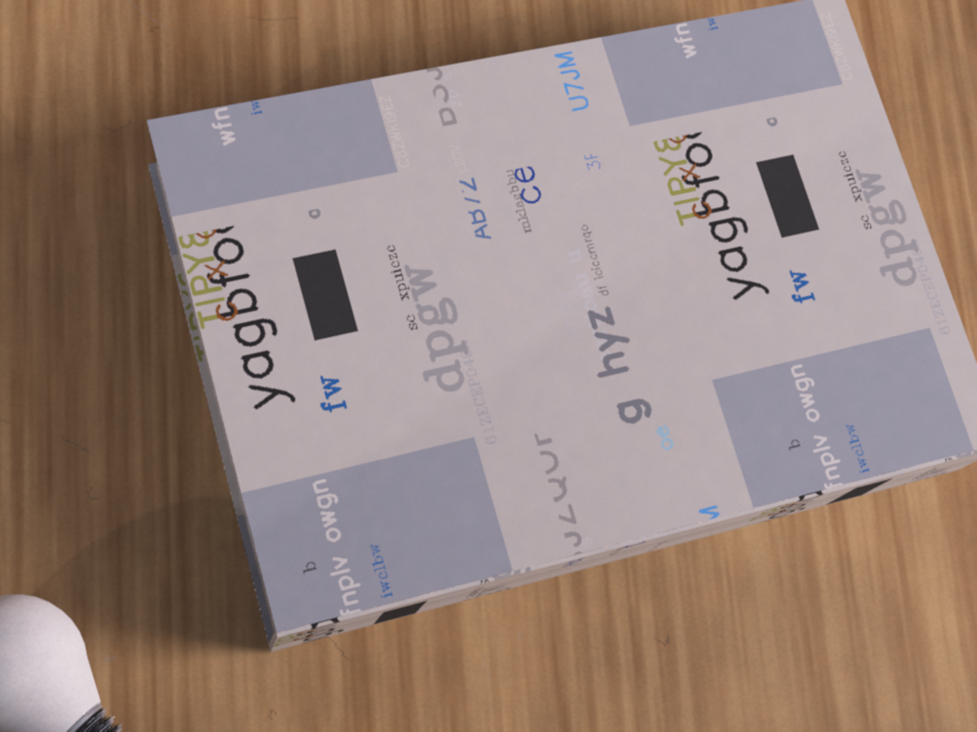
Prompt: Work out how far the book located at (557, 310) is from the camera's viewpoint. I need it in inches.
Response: 18 in

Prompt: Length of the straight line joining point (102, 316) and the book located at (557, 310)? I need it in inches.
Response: 5 in

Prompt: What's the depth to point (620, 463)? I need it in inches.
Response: 17 in

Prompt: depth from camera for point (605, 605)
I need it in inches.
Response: 18 in

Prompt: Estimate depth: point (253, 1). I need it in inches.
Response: 19 in

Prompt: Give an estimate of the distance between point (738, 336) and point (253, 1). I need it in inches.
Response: 7 in

